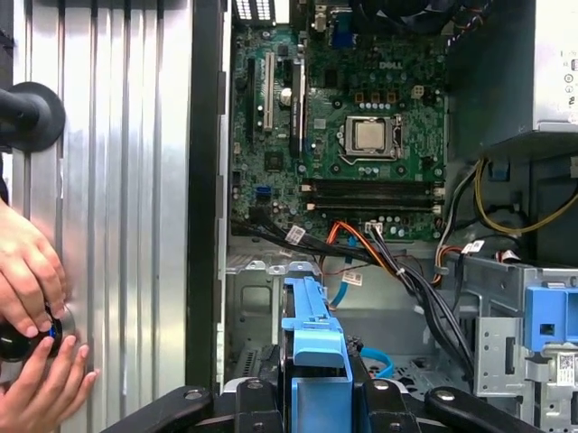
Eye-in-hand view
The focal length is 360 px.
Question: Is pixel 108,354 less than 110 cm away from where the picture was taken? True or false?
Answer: true

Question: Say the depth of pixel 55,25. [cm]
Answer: roughly 42.8 cm

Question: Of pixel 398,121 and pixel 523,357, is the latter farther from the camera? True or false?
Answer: false

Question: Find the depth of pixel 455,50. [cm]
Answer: roughly 40.4 cm

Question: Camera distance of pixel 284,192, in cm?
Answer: roughly 40.9 cm

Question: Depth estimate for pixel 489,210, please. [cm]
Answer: roughly 41.8 cm

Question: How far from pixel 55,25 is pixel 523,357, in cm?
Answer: roughly 59.3 cm

